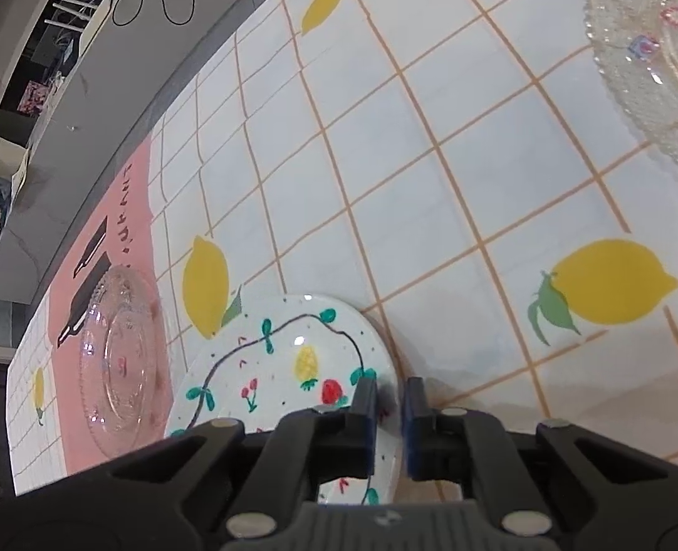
depth reading for the point at (200, 313) (centimeters) = 27.1
depth reading for the point at (613, 251) (centimeters) = 13.1
measured depth of the point at (596, 386) (centimeters) = 12.8
depth at the point at (613, 415) (centimeters) = 12.3
the point at (453, 74) vs the point at (289, 11) closest = point at (453, 74)
range to the point at (348, 148) (centimeters) = 21.3
